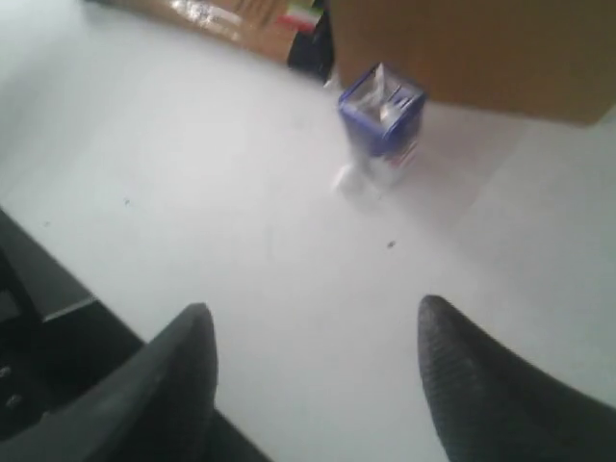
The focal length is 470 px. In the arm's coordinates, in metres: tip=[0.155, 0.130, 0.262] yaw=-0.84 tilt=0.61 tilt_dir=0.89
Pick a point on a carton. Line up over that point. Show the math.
Carton: pixel (382, 110)
Going straight down, the gripper lands at: (337, 334)
Error right in the image ~ 0.033 m
Error up in the image ~ 0.143 m
Image right, in the arm's axes = (cos(yaw), sin(yaw)) = (cos(-0.84), sin(-0.84)) = (0.667, -0.745)
Image up, in the arm's axes = (-sin(yaw), cos(yaw)) = (0.745, 0.667)
Move = error right * image right + error up * image up = 0.033 * (0.667, -0.745) + 0.143 * (0.745, 0.667) = (0.129, 0.071) m
Target = tip + move = (0.155, 0.130) + (0.129, 0.071) = (0.284, 0.201) m
Length of the move = sqrt(0.129**2 + 0.071**2) = 0.147 m
Already lined up (within 0.02 m)? 0.147 >= 0.02, so no
